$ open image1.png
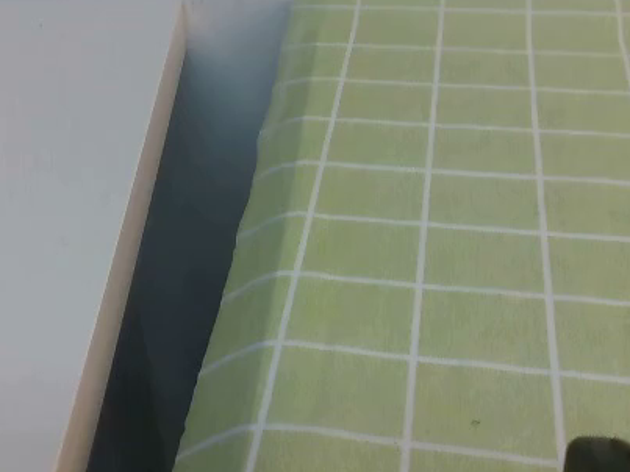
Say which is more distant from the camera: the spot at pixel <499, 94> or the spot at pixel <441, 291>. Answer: The spot at pixel <499, 94>
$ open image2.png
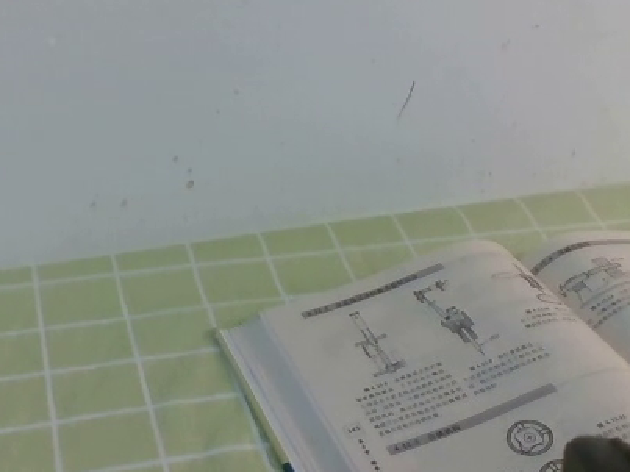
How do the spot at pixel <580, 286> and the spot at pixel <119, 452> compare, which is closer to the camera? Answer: The spot at pixel <119, 452>
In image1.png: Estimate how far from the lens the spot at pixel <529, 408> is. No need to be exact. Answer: 31 centimeters
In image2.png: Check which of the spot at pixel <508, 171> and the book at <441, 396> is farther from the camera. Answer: The spot at pixel <508, 171>
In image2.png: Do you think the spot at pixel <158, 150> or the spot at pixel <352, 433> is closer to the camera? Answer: The spot at pixel <352, 433>
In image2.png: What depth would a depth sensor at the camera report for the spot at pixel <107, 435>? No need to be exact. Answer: 46 centimeters
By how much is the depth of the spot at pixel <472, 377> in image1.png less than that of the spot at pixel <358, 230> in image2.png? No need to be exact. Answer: 32 centimeters
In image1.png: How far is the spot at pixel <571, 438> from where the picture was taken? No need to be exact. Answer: 30 centimeters
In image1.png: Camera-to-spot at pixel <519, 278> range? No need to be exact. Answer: 37 centimeters
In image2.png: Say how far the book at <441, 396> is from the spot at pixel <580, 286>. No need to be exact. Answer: 15 centimeters
